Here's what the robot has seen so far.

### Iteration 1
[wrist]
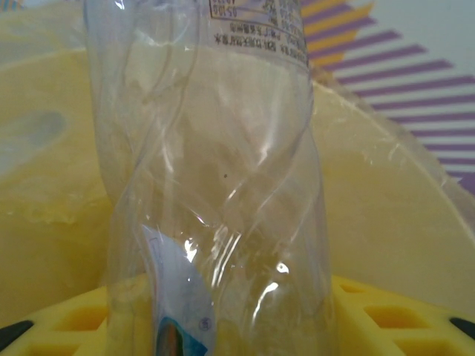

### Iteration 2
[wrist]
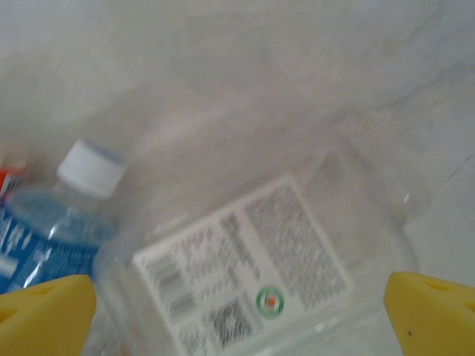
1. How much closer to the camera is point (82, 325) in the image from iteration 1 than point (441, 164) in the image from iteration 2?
4.3 in
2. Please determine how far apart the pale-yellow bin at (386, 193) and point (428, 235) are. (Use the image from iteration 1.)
1.1 in
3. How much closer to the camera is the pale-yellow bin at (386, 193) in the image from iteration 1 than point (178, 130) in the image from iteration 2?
1.3 in
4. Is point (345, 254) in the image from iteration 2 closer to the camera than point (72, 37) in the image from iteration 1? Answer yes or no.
no
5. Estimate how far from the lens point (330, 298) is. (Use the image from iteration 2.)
5.0 in
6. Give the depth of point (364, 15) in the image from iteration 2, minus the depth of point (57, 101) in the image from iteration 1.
1.4 in
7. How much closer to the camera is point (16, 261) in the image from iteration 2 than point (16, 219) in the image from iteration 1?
1.4 in
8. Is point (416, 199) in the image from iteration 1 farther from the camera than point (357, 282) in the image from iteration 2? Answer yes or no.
no
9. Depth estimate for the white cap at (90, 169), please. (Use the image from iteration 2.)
5.9 in
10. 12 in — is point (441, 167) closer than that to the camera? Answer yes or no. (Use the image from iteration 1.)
yes
